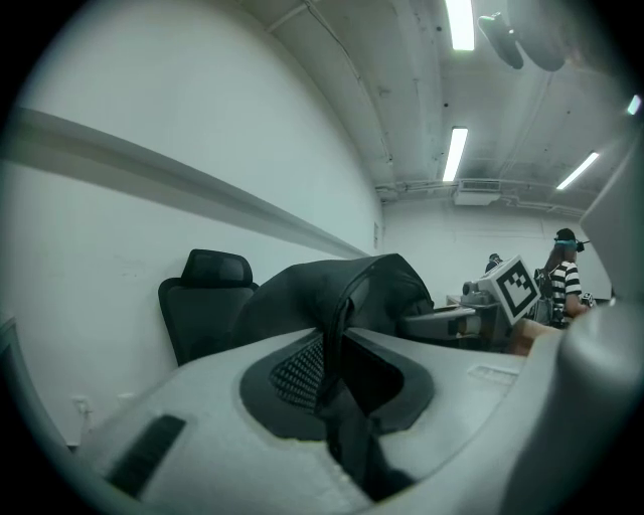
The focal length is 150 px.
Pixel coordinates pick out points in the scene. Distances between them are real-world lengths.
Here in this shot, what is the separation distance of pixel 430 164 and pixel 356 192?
68.47 inches

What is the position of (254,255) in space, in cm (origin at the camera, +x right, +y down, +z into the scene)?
(-45.9, -0.2, 94.8)

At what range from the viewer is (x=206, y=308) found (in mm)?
607

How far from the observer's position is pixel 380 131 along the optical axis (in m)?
1.82

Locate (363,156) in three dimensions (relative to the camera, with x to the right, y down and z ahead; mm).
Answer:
(717, -1800, 2397)

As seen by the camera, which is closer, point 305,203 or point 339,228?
point 305,203

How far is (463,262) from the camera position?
288.7cm

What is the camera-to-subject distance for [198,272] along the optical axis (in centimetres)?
58.8

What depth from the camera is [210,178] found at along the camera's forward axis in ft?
1.87

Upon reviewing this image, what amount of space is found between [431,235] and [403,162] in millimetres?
1944

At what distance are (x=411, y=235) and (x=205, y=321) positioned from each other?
13.542 ft

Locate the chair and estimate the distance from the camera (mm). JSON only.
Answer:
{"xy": [206, 301], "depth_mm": 615}

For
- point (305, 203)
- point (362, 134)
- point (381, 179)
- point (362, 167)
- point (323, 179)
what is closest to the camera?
point (305, 203)

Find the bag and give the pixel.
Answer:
[323, 293]

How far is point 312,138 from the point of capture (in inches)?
46.78

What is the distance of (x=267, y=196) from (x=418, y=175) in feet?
10.71

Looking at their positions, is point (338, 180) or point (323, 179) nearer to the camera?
point (323, 179)

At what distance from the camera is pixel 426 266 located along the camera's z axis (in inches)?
129.26

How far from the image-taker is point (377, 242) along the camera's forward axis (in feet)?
10.83
